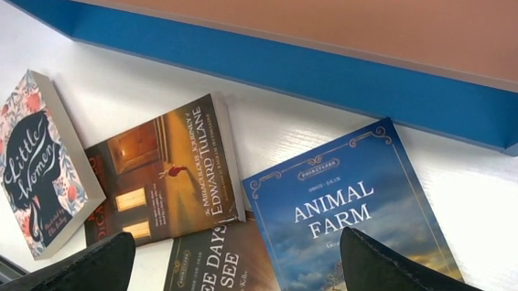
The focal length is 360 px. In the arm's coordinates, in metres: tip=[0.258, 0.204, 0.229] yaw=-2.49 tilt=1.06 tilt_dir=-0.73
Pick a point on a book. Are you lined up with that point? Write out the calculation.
Book: pixel (40, 165)
Spot straight below the gripper: (313, 241)
Offset right in the picture ≈ -0.311 m
Offset up in the picture ≈ 0.093 m
Picture right, in the arm's axes = (cos(yaw), sin(yaw)) = (cos(-2.49), sin(-2.49)) = (-0.795, -0.606)
Picture up, in the arm's axes = (-sin(yaw), cos(yaw)) = (0.606, -0.795)
Move = offset right × picture right + offset up × picture up = -0.311 × (-0.795, -0.606) + 0.093 × (0.606, -0.795) = (0.304, 0.115) m
New position = tip + move = (0.258, 0.204) + (0.304, 0.115) = (0.562, 0.319) m
Distance to move = √(0.304² + 0.115²) = 0.325 m
Lined up (within 0.02 m)? 0.325 ≥ 0.02, so no
